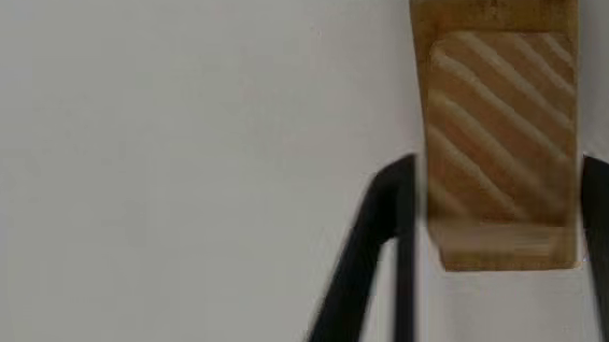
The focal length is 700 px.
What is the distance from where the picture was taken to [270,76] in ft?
0.616

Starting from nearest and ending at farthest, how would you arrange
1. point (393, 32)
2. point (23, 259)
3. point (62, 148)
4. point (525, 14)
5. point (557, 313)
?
point (525, 14), point (393, 32), point (557, 313), point (62, 148), point (23, 259)

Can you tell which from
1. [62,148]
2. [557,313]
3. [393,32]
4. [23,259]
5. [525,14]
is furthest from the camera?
[23,259]

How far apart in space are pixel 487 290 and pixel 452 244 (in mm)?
86

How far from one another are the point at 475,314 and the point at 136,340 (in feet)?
0.389

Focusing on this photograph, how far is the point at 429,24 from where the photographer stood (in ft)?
0.376

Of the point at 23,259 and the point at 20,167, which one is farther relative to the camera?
the point at 23,259

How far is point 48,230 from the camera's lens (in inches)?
9.33

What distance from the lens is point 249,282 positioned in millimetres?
226

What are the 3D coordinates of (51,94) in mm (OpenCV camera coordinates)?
(-67, -21, 210)

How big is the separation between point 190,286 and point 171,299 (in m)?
0.010

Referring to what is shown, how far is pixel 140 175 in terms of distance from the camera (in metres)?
0.216

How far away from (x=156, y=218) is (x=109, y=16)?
0.202 ft

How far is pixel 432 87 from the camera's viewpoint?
117mm

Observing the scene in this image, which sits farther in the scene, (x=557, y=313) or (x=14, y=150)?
(x=14, y=150)

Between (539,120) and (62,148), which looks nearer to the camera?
(539,120)

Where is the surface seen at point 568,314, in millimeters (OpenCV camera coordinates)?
(79, 43, 197)

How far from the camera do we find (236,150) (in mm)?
202

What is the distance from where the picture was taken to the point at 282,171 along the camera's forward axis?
0.201 m

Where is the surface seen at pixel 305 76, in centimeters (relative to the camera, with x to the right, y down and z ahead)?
(0.1, -2.4, 18.5)

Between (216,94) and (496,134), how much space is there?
0.098 metres

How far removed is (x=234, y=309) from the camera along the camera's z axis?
0.233 m

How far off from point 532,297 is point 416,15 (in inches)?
4.54
